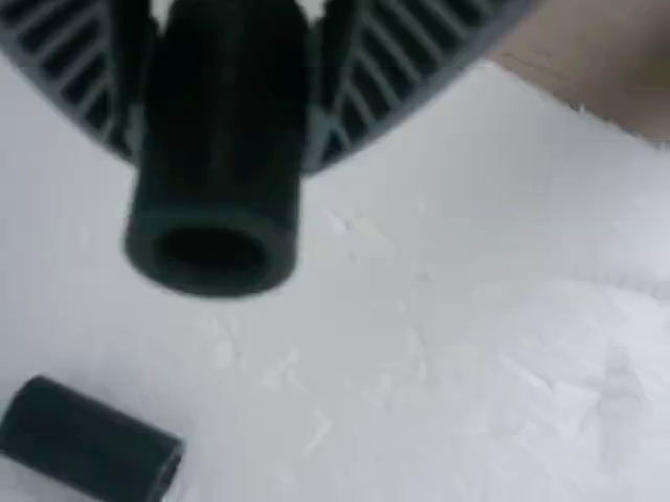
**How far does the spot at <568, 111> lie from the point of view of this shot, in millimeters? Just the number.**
218

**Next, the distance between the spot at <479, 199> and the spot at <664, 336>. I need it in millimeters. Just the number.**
113

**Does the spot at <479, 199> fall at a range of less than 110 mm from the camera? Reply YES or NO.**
NO

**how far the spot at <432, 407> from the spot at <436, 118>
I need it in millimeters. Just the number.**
138

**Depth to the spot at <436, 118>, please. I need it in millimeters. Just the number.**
218

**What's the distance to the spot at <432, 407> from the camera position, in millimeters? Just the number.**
233

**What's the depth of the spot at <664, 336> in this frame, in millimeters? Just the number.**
229

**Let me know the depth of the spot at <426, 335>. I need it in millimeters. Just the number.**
230

